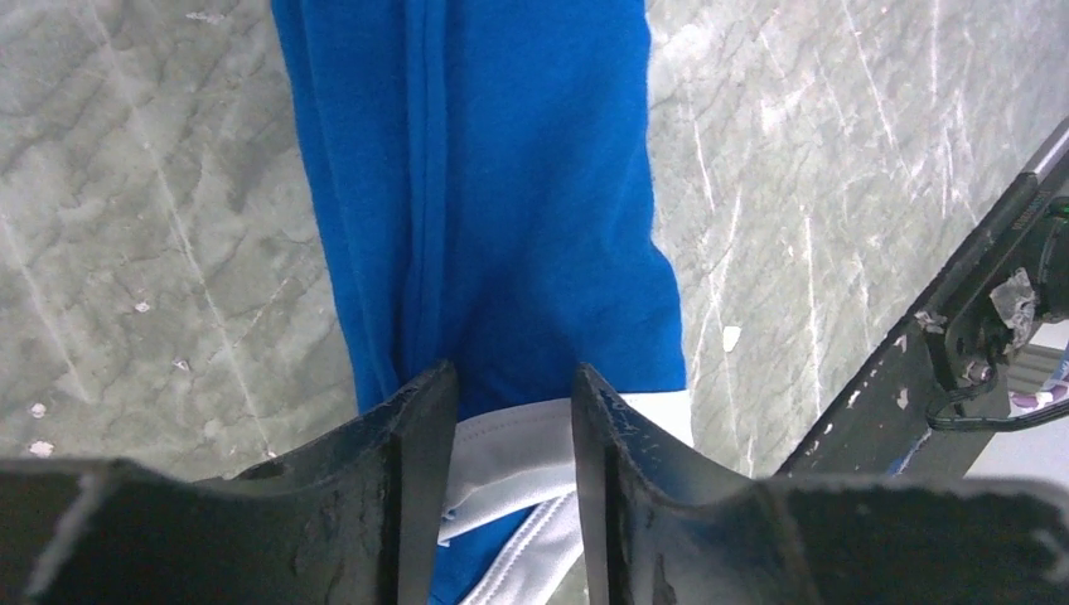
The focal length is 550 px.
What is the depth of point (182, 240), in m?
0.120
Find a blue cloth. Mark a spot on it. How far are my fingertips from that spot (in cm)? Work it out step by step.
Where the fingertips would meet: pixel (510, 370), depth ≈ 14.9 cm
Blue cloth: pixel (469, 100), depth ≈ 13.3 cm
Forward = object depth - fingertip depth = 13.3 - 14.9 = -1.6 cm
Right of the fingertips ≈ -0.9 cm
Down from the fingertips ≈ -6.8 cm
Distance = sqrt(forward^2 + right^2 + down^2) = sqrt((-1.6)^2 + (-0.9)^2 + (-6.8)^2) = 7.0 cm
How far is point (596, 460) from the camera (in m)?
0.088
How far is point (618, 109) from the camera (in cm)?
14.4
